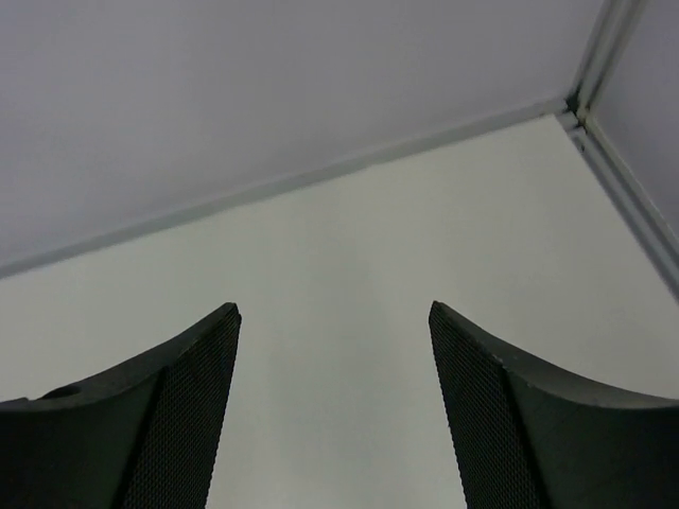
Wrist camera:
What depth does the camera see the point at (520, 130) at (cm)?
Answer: Approx. 54.3 cm.
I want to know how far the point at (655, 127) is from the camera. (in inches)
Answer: Approx. 17.4 in.
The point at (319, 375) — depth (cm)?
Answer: Approx. 44.8 cm.
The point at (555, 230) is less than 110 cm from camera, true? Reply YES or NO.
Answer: YES.
